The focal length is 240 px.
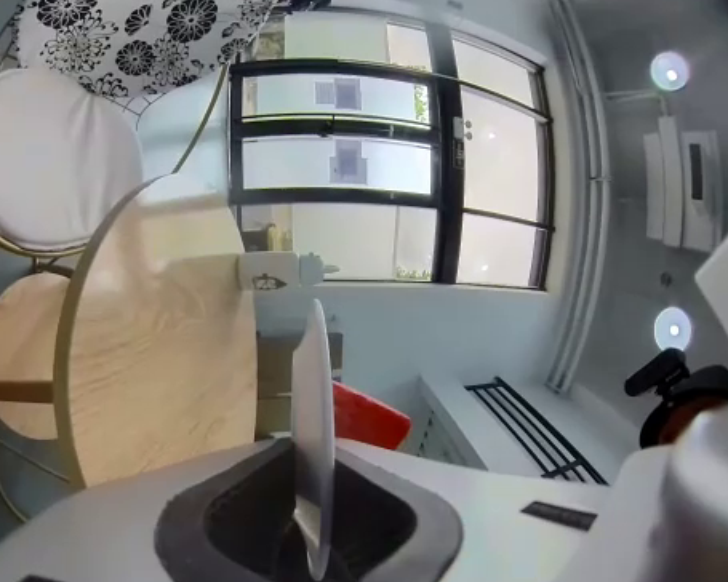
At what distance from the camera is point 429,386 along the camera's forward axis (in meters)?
2.654

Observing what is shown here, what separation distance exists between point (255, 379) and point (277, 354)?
5.913 ft

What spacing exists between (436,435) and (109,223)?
130.37 inches

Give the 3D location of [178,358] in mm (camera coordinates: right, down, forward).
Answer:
(-177, 64, 183)

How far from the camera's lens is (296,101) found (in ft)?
7.486

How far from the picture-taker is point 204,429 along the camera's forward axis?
0.218 meters

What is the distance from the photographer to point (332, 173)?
2.552 metres

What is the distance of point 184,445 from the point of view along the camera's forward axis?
0.548 ft

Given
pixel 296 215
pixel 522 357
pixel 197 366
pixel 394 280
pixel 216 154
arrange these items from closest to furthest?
1. pixel 197 366
2. pixel 216 154
3. pixel 296 215
4. pixel 394 280
5. pixel 522 357

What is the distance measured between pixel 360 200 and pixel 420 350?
1809mm

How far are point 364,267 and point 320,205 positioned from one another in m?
0.849

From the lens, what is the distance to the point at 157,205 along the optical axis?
0.518 ft

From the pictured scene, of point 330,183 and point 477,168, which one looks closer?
point 330,183

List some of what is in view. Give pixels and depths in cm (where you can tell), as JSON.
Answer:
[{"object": "plate", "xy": [312, 408]}, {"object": "watermelon", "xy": [370, 411], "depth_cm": 13.4}]

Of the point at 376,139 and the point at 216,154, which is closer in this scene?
the point at 216,154

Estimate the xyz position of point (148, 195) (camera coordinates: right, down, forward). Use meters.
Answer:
(-0.168, -0.085, 0.143)

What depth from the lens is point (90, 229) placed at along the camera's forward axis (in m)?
0.243

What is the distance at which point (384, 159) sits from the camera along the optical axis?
8.702 feet
